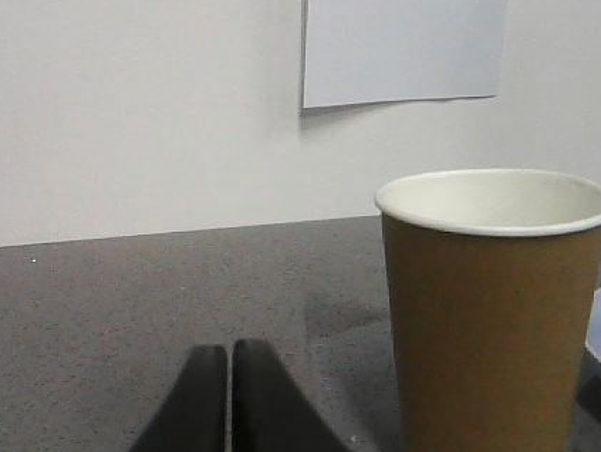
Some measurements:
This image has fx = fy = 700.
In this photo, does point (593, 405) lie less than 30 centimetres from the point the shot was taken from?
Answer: no
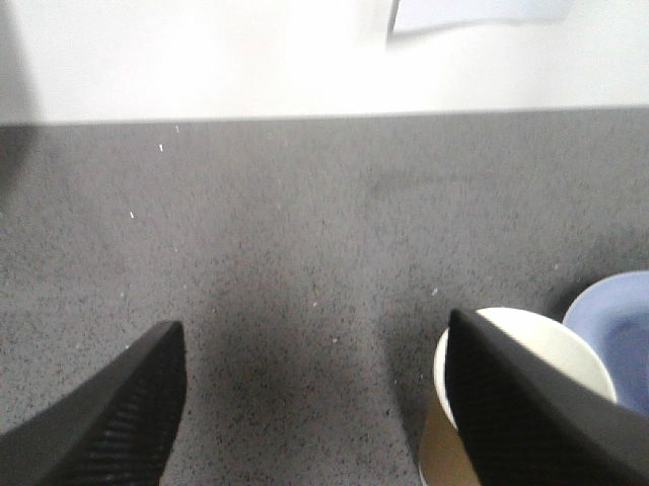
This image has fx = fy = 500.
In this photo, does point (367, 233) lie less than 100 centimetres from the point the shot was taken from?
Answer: yes
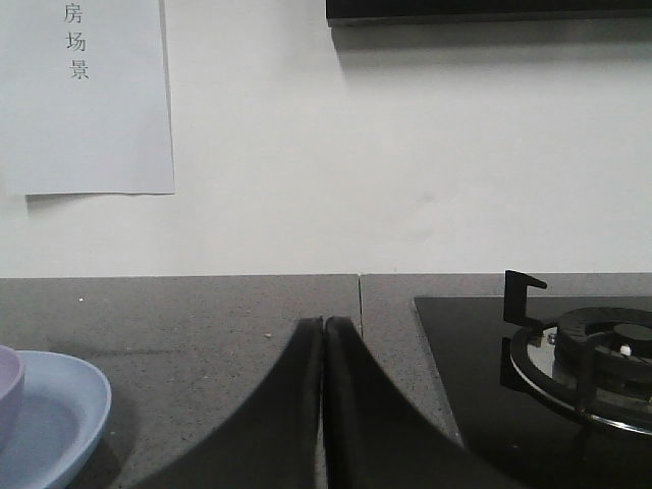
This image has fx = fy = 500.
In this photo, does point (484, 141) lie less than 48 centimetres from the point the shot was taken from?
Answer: no
